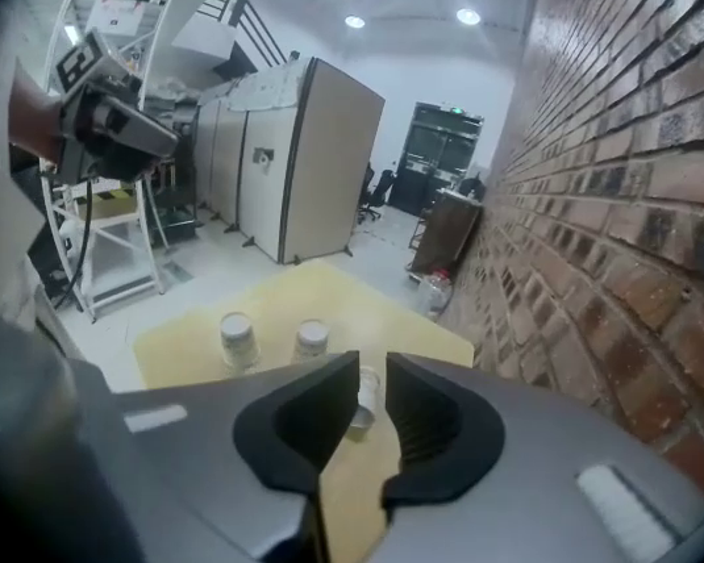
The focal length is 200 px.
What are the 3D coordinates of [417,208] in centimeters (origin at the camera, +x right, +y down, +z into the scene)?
(185.5, -205.0, 515.4)

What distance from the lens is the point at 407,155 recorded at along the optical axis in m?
4.702

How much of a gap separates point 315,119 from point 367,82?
5.147 metres

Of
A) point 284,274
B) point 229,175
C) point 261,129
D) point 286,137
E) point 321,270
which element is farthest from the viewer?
point 229,175

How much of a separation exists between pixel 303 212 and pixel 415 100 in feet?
16.833

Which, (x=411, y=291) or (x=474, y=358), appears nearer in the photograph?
(x=474, y=358)

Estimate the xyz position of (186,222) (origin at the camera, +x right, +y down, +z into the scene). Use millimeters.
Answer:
(-1772, -557, 1735)

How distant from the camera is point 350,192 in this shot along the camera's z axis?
1.987 meters

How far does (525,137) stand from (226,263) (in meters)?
2.555

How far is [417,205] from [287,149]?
15.099ft

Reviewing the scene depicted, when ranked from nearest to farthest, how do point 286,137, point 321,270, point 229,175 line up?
point 321,270 < point 286,137 < point 229,175

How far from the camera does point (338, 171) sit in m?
1.719

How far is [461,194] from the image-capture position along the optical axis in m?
2.515

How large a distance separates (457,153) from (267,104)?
4806mm

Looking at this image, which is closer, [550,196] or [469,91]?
[550,196]

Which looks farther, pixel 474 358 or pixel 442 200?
pixel 442 200

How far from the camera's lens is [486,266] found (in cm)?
81.3

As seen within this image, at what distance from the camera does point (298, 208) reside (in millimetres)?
1676

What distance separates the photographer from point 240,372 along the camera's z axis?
13.38 inches

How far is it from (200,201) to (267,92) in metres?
2.386

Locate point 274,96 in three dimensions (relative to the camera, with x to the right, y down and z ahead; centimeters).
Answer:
(-71.5, -154.9, 122.7)

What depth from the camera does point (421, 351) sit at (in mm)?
479

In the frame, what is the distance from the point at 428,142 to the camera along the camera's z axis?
430.2cm
